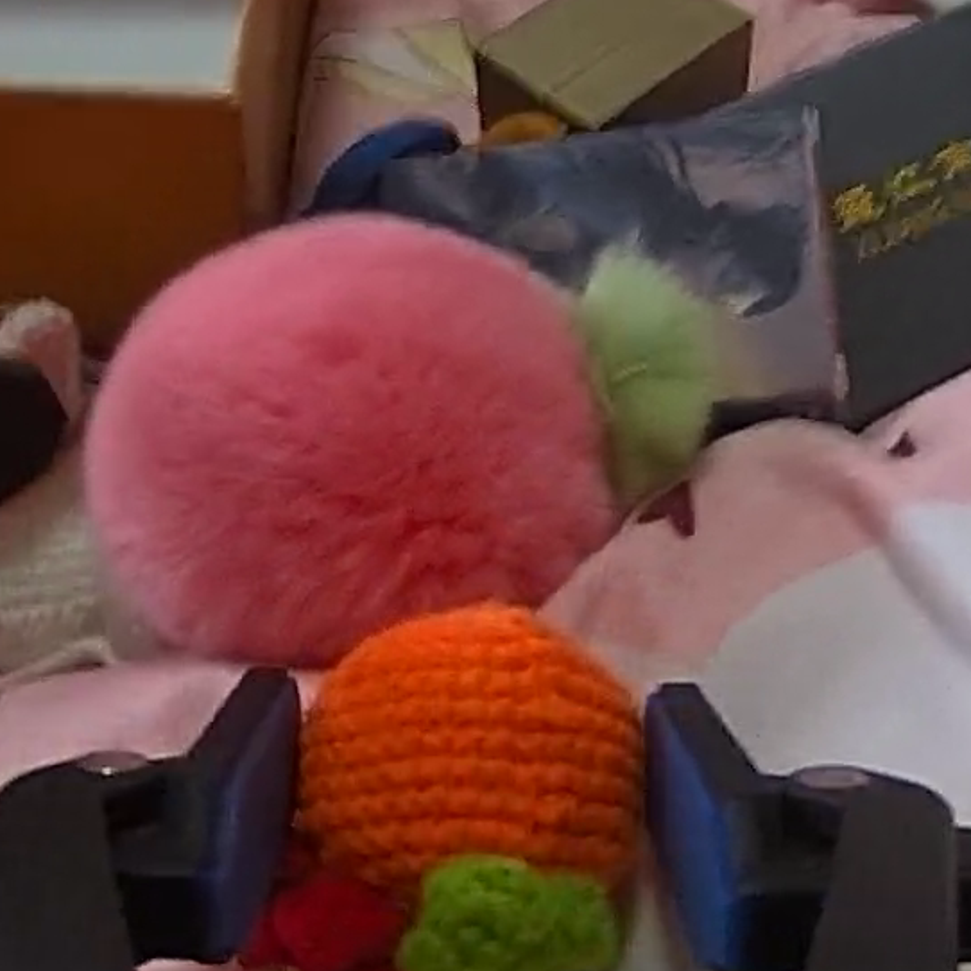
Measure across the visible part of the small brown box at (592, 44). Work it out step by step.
Real span ≈ 7.0 cm
Endpoints: (475, 60), (750, 23)
Apparent span = sqrt((750 - 475)^2 + (60 - 23)^2) = 277 px
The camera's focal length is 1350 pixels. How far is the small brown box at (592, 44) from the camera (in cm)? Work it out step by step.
Depth = focal length * real span / apparent span = 1350 * 7.0 / 277 = 34.1 cm
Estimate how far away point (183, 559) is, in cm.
19.6
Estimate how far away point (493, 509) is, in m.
0.188
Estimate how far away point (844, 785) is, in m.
0.099
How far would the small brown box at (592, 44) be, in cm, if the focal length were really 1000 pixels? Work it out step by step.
Depth = focal length * real span / apparent span = 1000 * 7.0 / 277 = 25.3 cm
